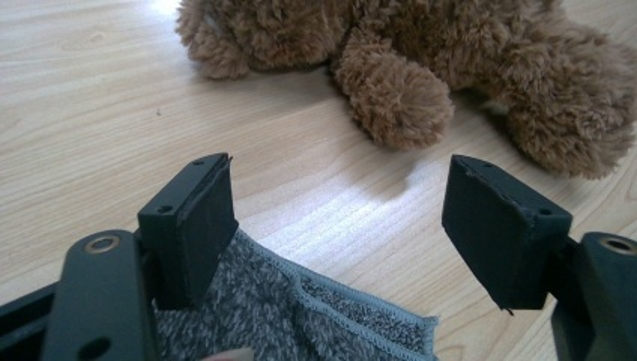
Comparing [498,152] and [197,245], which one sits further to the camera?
[498,152]

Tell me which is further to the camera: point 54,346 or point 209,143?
point 209,143

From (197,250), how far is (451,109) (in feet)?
0.519

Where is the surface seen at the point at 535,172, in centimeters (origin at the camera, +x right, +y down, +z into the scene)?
(15.5, -0.6, 23.2)

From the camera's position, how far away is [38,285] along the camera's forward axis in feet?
0.494

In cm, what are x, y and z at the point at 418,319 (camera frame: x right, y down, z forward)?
(5.0, 6.9, 16.2)

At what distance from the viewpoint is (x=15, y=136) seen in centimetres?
18.9

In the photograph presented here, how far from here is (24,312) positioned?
6.1 centimetres

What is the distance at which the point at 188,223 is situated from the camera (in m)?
0.073

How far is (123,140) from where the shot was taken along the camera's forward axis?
7.79 inches

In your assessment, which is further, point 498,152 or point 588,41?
point 498,152

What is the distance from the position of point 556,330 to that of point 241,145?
0.180 metres

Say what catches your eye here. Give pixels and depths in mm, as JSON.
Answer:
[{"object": "paw", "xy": [394, 103], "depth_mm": 184}]

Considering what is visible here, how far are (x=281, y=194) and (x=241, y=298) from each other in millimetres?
67

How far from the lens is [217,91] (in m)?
0.229

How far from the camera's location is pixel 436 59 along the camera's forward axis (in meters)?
0.212

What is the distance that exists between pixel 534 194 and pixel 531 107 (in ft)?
0.551

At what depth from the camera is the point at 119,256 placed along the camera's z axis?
0.215 feet
